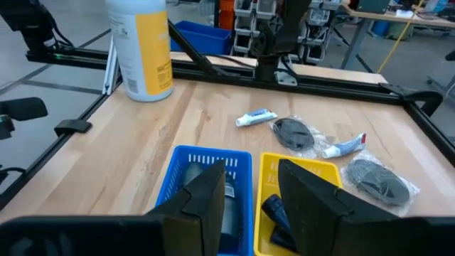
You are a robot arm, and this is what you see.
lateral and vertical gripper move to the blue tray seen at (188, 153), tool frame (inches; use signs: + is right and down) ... -2.8, 3.9
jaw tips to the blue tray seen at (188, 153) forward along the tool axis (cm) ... 21.3
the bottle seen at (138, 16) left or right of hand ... left
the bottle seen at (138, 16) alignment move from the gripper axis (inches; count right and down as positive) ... -6.7, -3.9
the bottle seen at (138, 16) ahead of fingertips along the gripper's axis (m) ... 0.349
